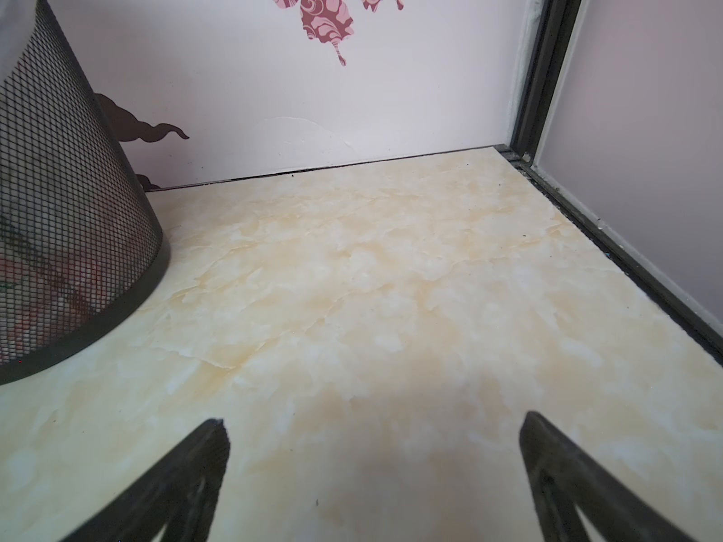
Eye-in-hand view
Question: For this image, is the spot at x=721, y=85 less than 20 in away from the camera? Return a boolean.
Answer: true

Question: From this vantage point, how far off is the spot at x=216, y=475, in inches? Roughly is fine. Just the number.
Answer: 4

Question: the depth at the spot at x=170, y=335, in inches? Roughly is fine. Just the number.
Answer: 10

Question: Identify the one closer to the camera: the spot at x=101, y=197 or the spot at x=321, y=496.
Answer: spot at x=321, y=496

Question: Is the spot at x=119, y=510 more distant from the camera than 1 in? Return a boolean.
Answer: true

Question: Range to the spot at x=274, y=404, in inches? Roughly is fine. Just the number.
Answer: 8

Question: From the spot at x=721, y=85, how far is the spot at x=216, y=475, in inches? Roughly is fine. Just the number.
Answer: 16

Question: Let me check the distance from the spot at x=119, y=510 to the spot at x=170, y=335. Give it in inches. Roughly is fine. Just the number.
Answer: 8

